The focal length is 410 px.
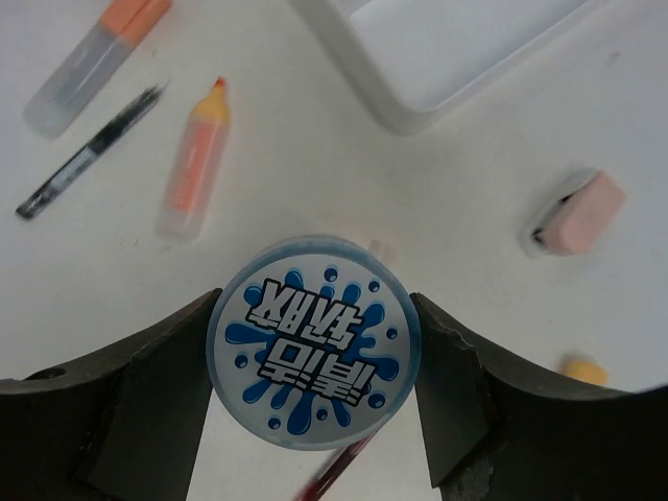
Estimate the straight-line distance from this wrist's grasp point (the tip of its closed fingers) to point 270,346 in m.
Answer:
0.034

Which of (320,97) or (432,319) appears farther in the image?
(320,97)

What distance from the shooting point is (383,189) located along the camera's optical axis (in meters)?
0.268

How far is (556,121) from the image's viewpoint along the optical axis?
0.911 feet

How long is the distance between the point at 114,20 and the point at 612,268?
0.358 m

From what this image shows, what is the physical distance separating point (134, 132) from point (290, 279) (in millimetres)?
200

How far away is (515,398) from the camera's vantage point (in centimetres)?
6.2

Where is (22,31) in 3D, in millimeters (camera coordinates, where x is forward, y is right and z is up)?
(254, -195, 141)

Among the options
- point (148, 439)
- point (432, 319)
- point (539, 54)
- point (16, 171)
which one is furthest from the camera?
point (539, 54)

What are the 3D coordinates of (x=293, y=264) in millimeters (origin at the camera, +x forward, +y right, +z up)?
(117, -12, -2)

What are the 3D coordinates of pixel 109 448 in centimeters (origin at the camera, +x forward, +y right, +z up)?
(7.0, -3.9, -3.3)

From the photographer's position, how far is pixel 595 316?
0.909ft

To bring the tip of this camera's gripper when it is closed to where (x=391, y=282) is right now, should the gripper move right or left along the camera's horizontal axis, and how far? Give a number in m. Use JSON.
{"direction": "right", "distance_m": 0.023}

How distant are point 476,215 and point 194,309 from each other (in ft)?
0.682

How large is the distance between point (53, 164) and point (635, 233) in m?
0.388

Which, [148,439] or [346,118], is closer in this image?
[148,439]

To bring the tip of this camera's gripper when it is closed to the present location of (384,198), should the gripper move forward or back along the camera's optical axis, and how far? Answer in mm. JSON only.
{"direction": "forward", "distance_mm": 119}

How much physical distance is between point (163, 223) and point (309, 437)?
0.599ft

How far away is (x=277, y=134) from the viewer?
264 mm

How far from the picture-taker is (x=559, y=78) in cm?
27.8

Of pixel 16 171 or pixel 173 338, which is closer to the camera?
pixel 173 338

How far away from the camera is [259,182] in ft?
0.861

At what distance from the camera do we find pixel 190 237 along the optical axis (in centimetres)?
25.5

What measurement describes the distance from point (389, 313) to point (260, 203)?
16.3 centimetres

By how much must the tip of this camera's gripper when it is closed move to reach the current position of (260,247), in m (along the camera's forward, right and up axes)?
(0.112, -0.041, 0.022)

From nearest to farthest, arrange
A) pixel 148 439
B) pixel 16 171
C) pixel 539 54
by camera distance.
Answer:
pixel 148 439 → pixel 16 171 → pixel 539 54

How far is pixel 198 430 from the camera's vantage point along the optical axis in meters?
0.116
